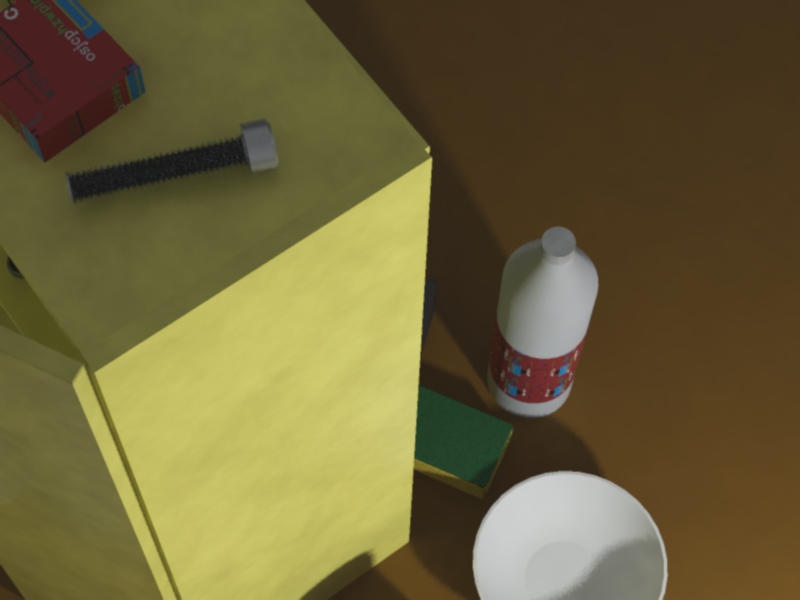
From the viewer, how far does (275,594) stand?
152.9 centimetres

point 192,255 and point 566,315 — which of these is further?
point 566,315

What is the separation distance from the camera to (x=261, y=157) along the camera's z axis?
38.19 inches

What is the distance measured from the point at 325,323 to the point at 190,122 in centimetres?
16.8

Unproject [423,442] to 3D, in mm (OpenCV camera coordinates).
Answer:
(23, 142, 1691)

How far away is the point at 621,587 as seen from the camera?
65.37 inches

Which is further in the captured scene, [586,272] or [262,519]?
[586,272]

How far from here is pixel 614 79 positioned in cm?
192.2

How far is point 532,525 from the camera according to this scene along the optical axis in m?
1.682

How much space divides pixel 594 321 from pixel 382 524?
0.363 meters

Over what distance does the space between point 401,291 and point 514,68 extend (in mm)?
839

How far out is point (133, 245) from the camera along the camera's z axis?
3.190 ft

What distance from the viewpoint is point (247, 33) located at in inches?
40.75

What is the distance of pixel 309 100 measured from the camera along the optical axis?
1015mm

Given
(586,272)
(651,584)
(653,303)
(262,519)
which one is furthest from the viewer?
(653,303)

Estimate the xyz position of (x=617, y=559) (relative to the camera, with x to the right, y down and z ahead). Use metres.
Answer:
(0.214, 0.256, 1.672)

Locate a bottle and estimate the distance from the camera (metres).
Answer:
(541,324), 1.538 metres

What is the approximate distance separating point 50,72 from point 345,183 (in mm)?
183
